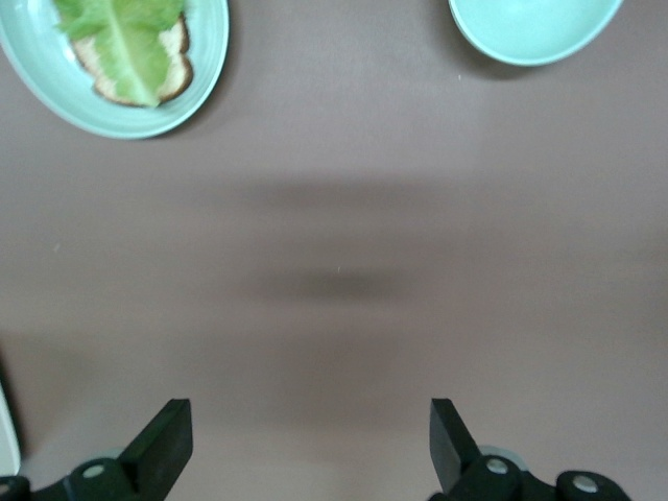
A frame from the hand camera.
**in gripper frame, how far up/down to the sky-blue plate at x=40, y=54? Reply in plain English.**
You'd move 8.8 in up.

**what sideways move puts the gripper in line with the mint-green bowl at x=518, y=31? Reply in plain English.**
Best guess: 6.4 in to the right.

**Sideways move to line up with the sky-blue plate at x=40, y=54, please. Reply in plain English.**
About 10.1 in to the left.

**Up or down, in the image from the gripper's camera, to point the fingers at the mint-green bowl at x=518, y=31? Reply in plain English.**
Needs to go up.

